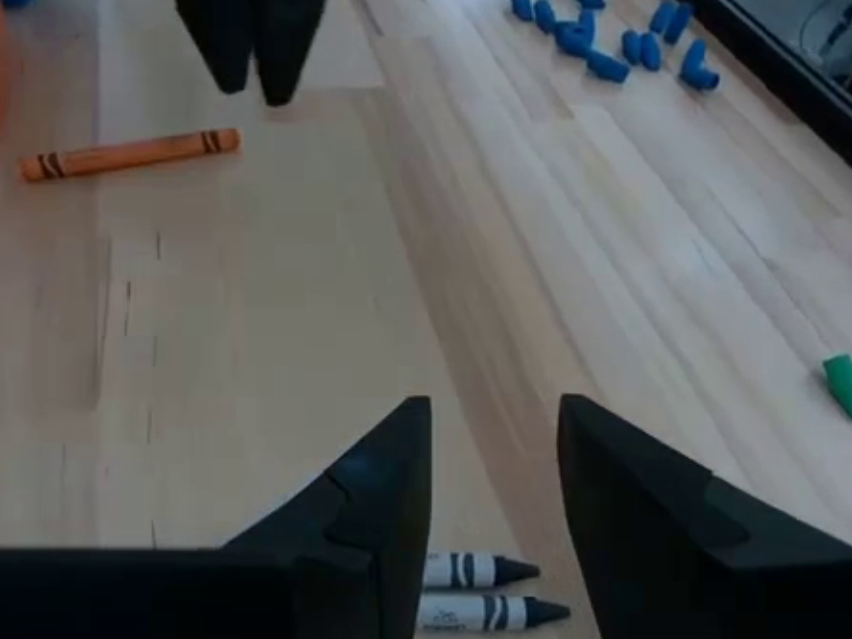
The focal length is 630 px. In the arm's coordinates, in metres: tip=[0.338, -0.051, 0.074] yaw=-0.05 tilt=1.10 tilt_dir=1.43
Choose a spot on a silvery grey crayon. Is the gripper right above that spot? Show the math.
Silvery grey crayon: at (451, 613)
Going straight down, the gripper lands at: (420, 580)
Gap right in the picture ≈ 0.007 m
Gap up in the picture ≈ -0.009 m
Picture right, in the arm's axes = (cos(yaw), sin(yaw)) = (cos(-0.05), sin(-0.05)) = (0.999, -0.050)
Picture up, in the arm's axes = (-sin(yaw), cos(yaw)) = (0.050, 0.999)
Move = gap right * picture right + gap up * picture up = 0.007 * (0.999, -0.050) + (-0.009) * (0.050, 0.999) = (0.007, -0.009) m
Target = tip + move = (0.338, -0.051) + (0.007, -0.009) = (0.345, -0.060) m
Length of the move = sqrt(0.007^2 + (-0.009)^2) = 0.011 m
Lined up (within 0.02 m)? 0.011 < 0.02, so yes
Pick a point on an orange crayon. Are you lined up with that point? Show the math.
Orange crayon: at (58, 165)
Going straight down, the gripper lands at: (420, 580)
Gap right in the picture ≈ -0.144 m
Gap up in the picture ≈ 0.141 m
Picture right, in the arm's axes = (cos(yaw), sin(yaw)) = (cos(-0.05), sin(-0.05)) = (0.999, -0.050)
Picture up, in the arm's axes = (-sin(yaw), cos(yaw)) = (0.050, 0.999)
Move = gap right * picture right + gap up * picture up = -0.144 * (0.999, -0.050) + 0.141 * (0.050, 0.999) = (-0.137, 0.148) m
Target = tip + move = (0.338, -0.051) + (-0.137, 0.148) = (0.201, 0.097) m
Length of the move = sqrt((-0.137)^2 + 0.148^2) = 0.202 m
Lined up (within 0.02 m)? 0.202 >= 0.02, so no
